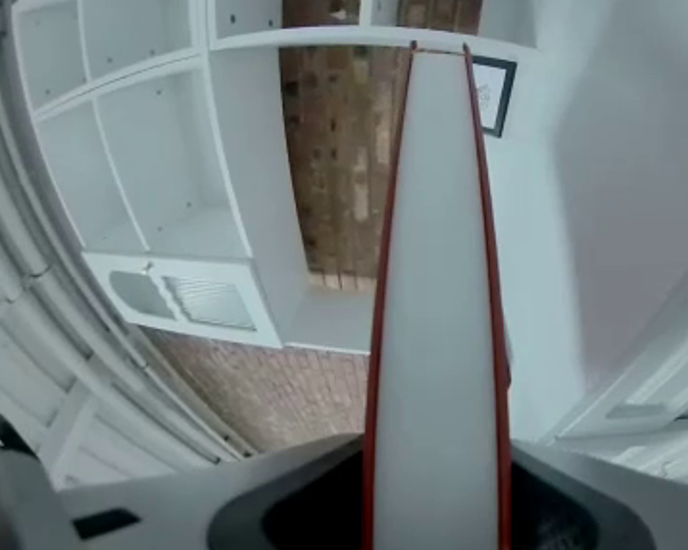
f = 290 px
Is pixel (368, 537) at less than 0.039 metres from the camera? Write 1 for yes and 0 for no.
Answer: 0
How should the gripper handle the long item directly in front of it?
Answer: Close the fingers on its two outer sides with a firm but gentle grip and keep it level.
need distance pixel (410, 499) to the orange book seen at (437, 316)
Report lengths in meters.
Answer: 0.062 metres
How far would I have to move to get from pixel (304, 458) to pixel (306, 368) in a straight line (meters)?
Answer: 1.541 metres
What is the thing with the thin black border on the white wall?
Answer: A framed picture
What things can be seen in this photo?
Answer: A long white object with red edges, white shelving, a brick wall, a framed picture and parts of the gripper are in view.
